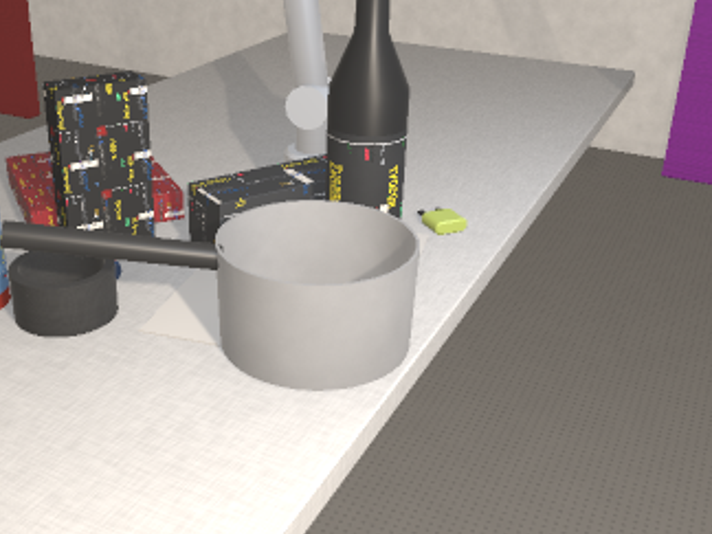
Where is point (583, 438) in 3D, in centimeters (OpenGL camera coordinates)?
(45.2, -34.2, -186.7)

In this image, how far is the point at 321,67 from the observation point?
109.2 cm

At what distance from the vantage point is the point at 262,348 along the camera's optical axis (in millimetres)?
720

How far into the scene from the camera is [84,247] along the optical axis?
70.4cm

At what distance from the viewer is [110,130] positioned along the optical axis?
88.6 cm

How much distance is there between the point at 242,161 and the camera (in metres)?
1.201

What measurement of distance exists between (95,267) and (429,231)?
1.221 feet

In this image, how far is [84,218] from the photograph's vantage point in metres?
0.906

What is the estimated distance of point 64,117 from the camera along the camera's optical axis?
854mm

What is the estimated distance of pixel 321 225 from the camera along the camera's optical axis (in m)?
0.841

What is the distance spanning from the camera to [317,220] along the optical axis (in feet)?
2.755

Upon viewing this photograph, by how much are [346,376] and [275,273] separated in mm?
162

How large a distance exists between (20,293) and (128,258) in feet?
0.408

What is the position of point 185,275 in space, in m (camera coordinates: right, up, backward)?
(-0.169, -0.009, -0.898)

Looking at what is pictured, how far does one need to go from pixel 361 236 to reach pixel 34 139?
63.4 cm

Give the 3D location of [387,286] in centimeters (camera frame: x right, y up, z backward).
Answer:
(2.4, -1.5, -70.8)
